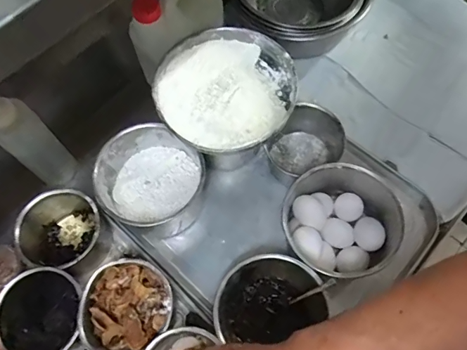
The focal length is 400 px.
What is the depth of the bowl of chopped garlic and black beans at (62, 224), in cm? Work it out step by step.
Endpoints: (14, 228), (100, 228)
Real span ≈ 12.7 cm
Span in pixels = 100 − 14 = 86 px
Distance = focal length × real span ÷ span in pixels = 400 × 12.7 ÷ 86 = 59.1 cm
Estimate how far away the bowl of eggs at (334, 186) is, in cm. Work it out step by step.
Endpoints: (281, 220), (404, 220)
Real span ≈ 17.9 cm
Span in pixels = 404 − 281 = 123 px
Distance = focal length × real span ÷ span in pixels = 400 × 17.9 ÷ 123 = 58.2 cm
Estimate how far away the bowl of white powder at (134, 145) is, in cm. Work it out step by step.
Endpoints: (150, 122), (151, 238)
Real span ≈ 17.7 cm
Span in pixels = √((151 − 150)² + (238 − 122)²) = 116 px
Distance = focal length × real span ÷ span in pixels = 400 × 17.7 ÷ 116 = 61.0 cm
